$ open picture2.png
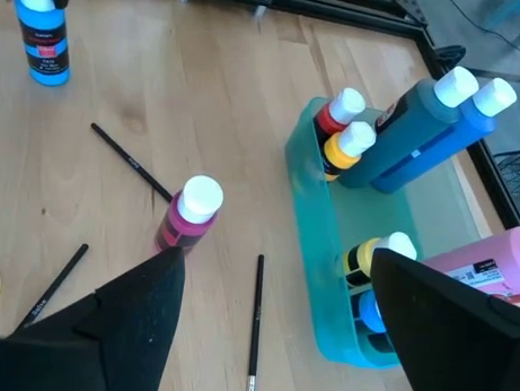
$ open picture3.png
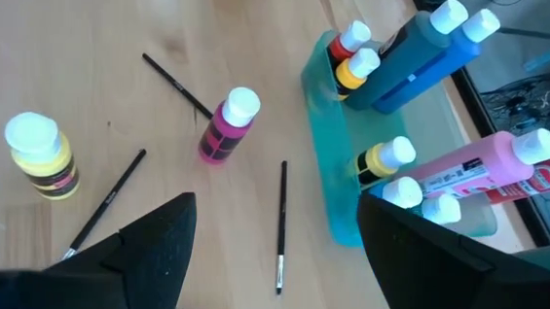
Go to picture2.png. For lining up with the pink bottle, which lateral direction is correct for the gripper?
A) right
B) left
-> A
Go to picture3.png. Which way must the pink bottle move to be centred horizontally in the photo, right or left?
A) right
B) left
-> B
